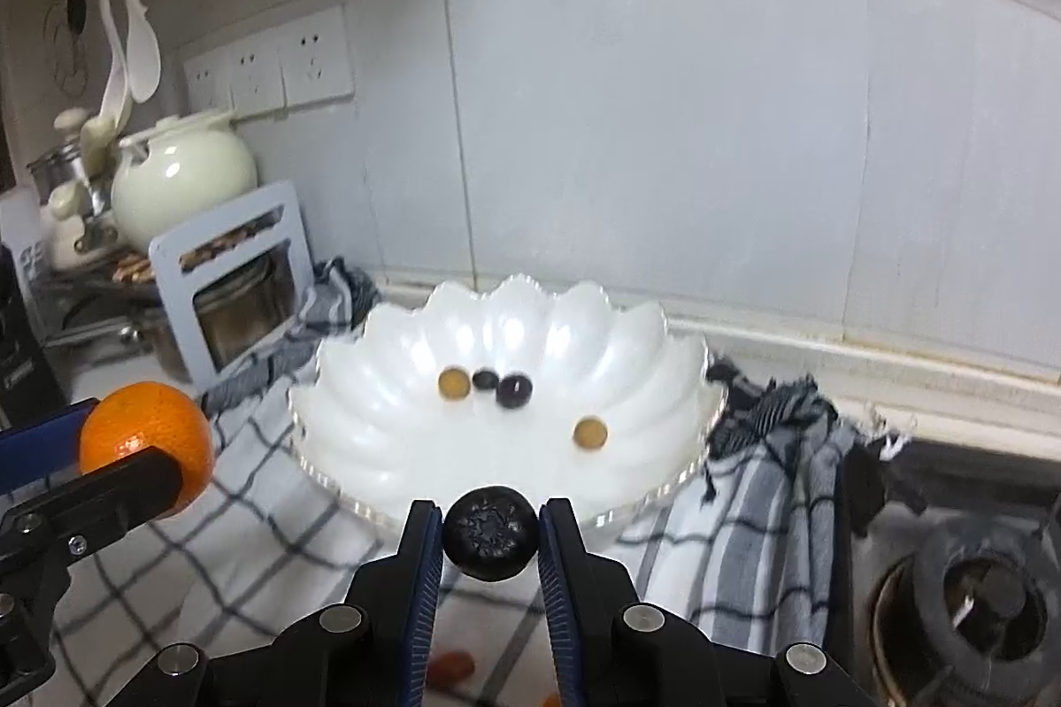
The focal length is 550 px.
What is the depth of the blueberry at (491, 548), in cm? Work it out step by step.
Real size ≈ 2.2 cm
Endpoints: (486, 487), (494, 582)
Size in the image = √((494 - 486)² + (582 - 487)²) = 95 px
Depth = focal length · real size / size in the image = 550 · 2.2 / 95 = 12.7 cm
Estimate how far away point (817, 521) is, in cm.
24.4
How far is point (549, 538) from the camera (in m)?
0.105
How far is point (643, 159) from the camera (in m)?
0.393
